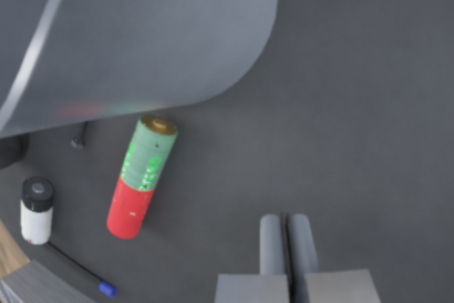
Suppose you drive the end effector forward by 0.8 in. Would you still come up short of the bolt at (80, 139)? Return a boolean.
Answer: True
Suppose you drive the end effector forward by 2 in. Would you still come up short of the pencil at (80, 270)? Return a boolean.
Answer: False
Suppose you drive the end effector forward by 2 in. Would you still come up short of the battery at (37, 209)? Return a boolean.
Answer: False
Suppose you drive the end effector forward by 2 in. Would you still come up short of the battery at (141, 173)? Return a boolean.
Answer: False
